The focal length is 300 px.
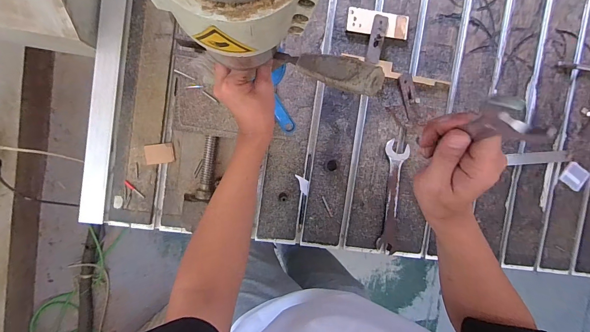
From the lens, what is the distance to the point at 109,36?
59.1 cm

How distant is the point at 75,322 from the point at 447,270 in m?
1.668

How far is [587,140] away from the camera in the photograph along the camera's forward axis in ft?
2.403

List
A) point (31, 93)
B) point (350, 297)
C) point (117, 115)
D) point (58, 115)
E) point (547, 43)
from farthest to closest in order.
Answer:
point (58, 115), point (31, 93), point (547, 43), point (117, 115), point (350, 297)

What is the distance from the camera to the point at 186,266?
392mm

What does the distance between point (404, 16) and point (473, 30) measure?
0.555 feet

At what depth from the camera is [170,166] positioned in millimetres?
625

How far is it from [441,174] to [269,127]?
240 mm

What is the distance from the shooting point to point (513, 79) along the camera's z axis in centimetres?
70.2

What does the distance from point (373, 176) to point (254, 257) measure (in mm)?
356

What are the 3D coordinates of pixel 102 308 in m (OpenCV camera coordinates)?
(-0.873, 0.646, 1.380)

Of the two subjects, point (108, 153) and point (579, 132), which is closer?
point (108, 153)

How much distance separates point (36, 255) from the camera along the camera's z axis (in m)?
1.313

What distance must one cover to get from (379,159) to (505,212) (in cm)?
34.8

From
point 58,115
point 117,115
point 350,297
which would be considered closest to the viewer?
point 350,297

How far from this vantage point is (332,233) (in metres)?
0.675

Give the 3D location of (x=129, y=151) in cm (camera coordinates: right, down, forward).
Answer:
(-33.2, -3.0, 61.0)

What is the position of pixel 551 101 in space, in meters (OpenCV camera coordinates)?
(0.606, -0.153, 0.720)

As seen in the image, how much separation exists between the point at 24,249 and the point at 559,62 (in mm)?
1901

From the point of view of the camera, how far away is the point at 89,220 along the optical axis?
615 mm

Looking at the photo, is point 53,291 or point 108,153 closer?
point 108,153

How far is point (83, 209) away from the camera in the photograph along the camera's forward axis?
61.4cm

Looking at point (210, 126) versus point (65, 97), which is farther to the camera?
point (65, 97)
